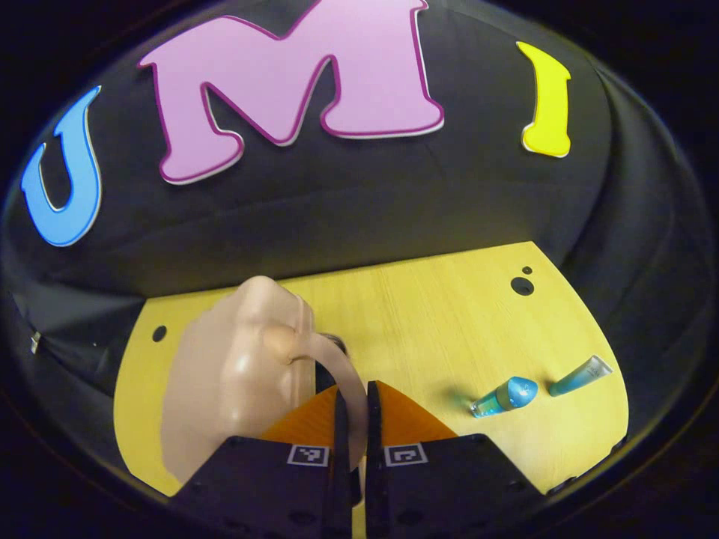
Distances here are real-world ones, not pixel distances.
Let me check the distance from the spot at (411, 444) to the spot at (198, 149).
~360 millimetres.
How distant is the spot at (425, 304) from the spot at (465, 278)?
~115 millimetres.
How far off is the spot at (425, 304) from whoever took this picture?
~427 millimetres.
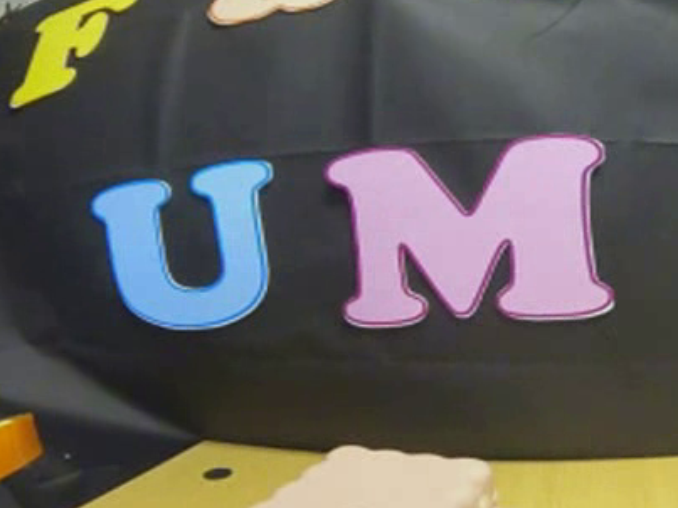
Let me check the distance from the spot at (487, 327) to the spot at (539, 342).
~76 millimetres.
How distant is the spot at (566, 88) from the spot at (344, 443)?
~687 millimetres.
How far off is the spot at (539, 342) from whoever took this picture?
~672 millimetres.
